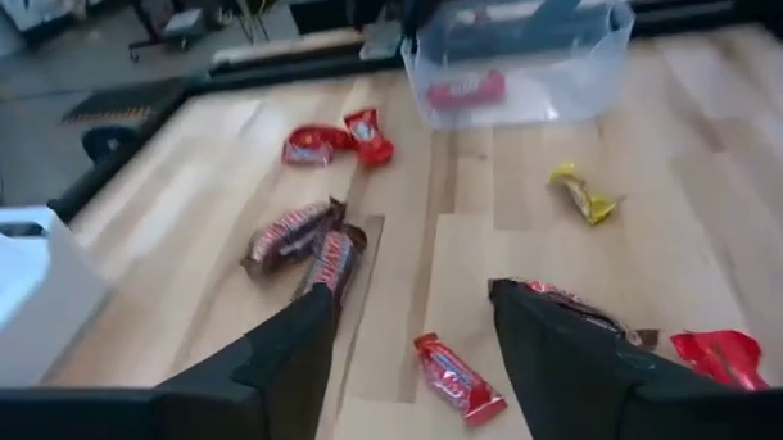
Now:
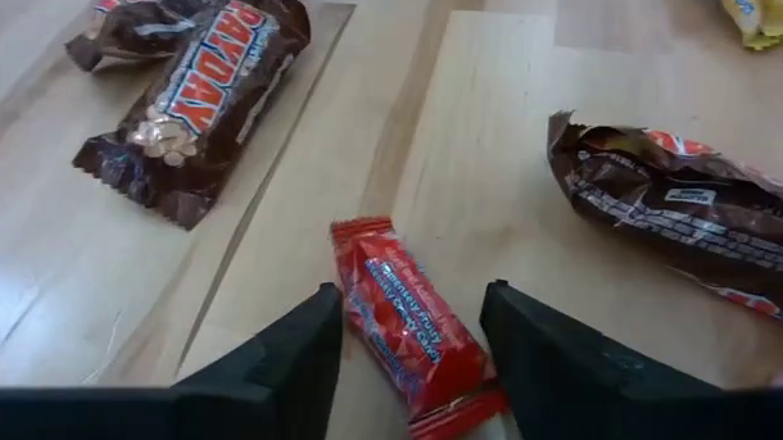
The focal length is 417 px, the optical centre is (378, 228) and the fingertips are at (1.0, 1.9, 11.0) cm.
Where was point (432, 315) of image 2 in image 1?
[465, 371]
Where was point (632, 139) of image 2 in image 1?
[521, 286]
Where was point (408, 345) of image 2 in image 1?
[457, 386]
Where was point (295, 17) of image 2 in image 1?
[359, 235]
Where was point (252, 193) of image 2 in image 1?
[352, 330]
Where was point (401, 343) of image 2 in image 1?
[453, 385]
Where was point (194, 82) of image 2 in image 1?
[318, 279]
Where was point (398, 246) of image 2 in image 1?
[442, 345]
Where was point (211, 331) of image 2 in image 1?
[353, 400]
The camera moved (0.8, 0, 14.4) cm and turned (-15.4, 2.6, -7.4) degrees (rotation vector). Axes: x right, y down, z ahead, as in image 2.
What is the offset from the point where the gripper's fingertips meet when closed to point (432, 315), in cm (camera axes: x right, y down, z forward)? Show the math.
In image 1: (465, 371)
Lens distortion: small
Without the rotation = (465, 371) rotated by (15.4, -2.6, 7.4) degrees = (430, 261)
Parallax in y = 261 − 315 = -54 px
Pixels from centre = 261 − 228 = 33 px
Depth = (focal length × move down − pixels from centre × move ahead) / parallax = (417 × 0 − 33 × 14.4) / (-54) = (0 − 475.2) / (-54) = -475.2 / (-54) = 8.8 cm
Right of the camera = (x − centre x) × depth / focal length = (432 − 378) × 8.8 / 417 = 1.1 cm
Down from the camera = (y − centre y) × depth / focal length = (315 − 228) × 8.8 / 417 = 1.8 cm
Offset = (right, down, depth) − fingertips = (1.1, 1.8, 8.8) − (1.0, 1.9, 11.0) = (0.1, -0.1, -2.2) cm
Is that point where the fingertips would close? yes
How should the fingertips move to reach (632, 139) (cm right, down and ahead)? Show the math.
In image 1: (521, 286)
Lens distortion: small
Without the rotation = (521, 286) rotated by (15.4, -2.6, 7.4) degrees = (498, 190)
Parallax in x = 498 − 632 = -134 px
Pixels from centre = 498 − 378 = 120 px
Depth = (focal length × move right − pixels from centre × move ahead) / parallax = (417 × 0.8 − 120 × 14.4) / (-134) = (333.6 − 1728) / (-134) = -1394.4 / (-134) = 10.4 cm
Right of the camera = (x − centre x) × depth / focal length = (632 − 378) × 10.4 / 417 = 6.3 cm
Down from the camera = (y − centre y) × depth / focal length = (139 − 228) × 10.4 / 417 = -2.2 cm
Offset = (right, down, depth) − fingertips = (6.3, -2.2, 10.4) − (1.0, 1.9, 11.0) = (5.3, -4.1, -0.6) cm
Is that point where the fingertips would close? no
